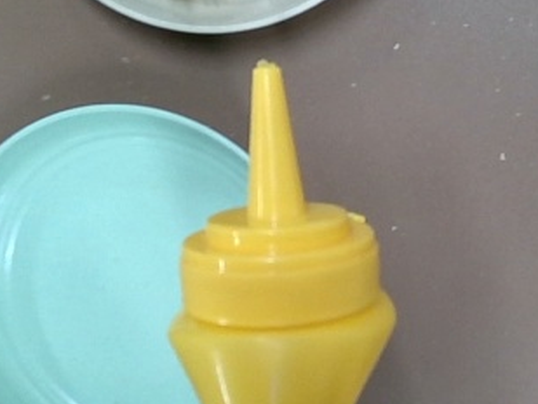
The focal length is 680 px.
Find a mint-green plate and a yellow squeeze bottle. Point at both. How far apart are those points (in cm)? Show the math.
Mint-green plate: at (72, 220), depth ~ 34.5 cm
Yellow squeeze bottle: at (281, 331), depth ~ 12.0 cm
Offset across the image ~ 13.0 cm
Depth offset = 34.5 - 12.0 = 22.5 cm
Straight-line distance = sqrt(offset across the image**2 + depth offset**2) = sqrt(13.0**2 + 22.5**2) = 26.0 cm
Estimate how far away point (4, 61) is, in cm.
33.7
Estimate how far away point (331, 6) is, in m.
0.311
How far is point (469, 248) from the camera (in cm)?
32.7
